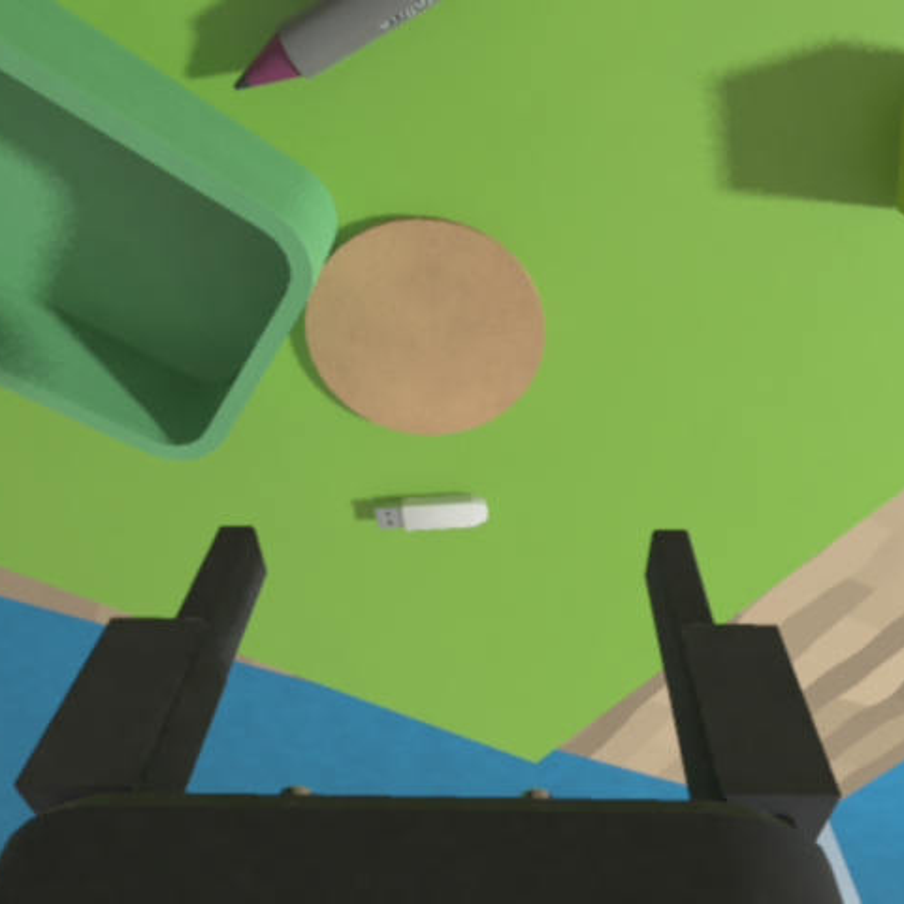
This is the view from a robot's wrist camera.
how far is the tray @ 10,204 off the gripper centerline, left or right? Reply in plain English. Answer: For the fingers to line up with the tray, the hand should shift 15.1 centimetres left.
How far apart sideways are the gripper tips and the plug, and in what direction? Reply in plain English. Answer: Seen from the wrist camera, the plug is offset from the fingertips by 2.1 centimetres left.
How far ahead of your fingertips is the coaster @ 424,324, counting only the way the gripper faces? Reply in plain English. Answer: The axial distance from the jaws to the coaster is 11.5 centimetres.
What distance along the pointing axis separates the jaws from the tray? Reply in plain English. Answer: Projected onto the approach axis, the distance from the fingertips to the tray comes to 11.1 centimetres.
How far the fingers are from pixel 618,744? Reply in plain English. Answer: The Euclidean distance from the gripper fingertips to pixel 618,744 is 32.7 centimetres.
